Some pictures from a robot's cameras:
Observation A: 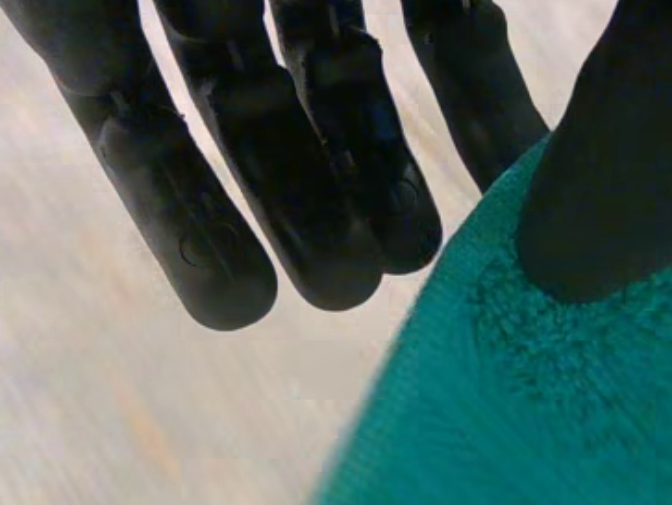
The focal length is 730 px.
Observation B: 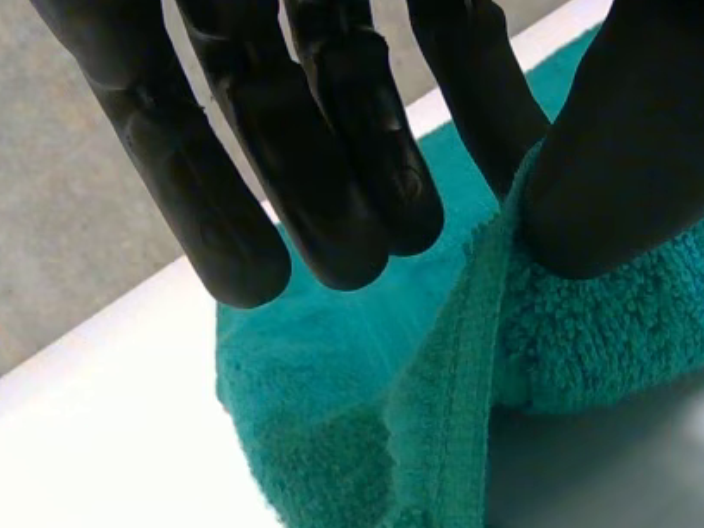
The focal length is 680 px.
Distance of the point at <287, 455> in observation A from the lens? about 0.569 metres
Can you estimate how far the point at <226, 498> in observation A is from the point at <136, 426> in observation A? about 0.105 metres
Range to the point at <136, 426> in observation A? about 0.616 metres
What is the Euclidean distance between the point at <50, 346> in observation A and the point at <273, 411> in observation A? about 0.215 metres
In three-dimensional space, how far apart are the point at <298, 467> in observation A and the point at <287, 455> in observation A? about 0.013 metres
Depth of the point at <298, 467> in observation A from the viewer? about 0.563 metres
